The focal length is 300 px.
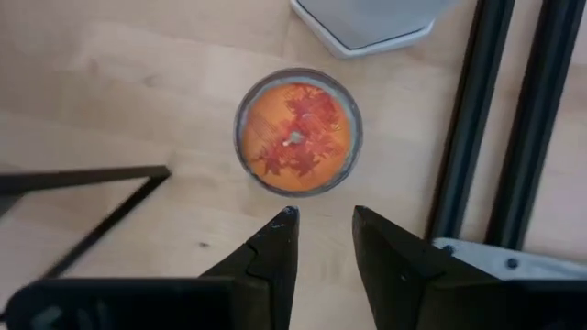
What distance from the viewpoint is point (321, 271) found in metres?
0.28

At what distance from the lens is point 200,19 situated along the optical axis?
0.26 meters

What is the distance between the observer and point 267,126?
187mm

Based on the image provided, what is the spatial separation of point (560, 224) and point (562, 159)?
0.06 metres

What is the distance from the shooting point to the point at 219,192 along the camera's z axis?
270 millimetres

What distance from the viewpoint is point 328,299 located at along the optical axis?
0.28 m

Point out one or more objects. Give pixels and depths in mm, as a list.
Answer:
- orange jar candle (298, 133): 188 mm

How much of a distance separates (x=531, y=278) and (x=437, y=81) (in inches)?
7.53

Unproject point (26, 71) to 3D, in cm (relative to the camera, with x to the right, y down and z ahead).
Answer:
(-24.4, -8.7, 26.4)

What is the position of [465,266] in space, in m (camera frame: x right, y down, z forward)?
(0.036, 0.021, 0.063)

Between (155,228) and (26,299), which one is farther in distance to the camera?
(155,228)

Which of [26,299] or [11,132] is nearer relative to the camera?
[26,299]

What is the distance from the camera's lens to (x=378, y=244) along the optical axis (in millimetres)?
79

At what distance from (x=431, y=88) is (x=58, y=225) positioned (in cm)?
36.6

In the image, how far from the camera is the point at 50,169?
0.881ft

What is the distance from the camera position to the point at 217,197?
27.0 centimetres

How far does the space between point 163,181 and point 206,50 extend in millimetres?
125
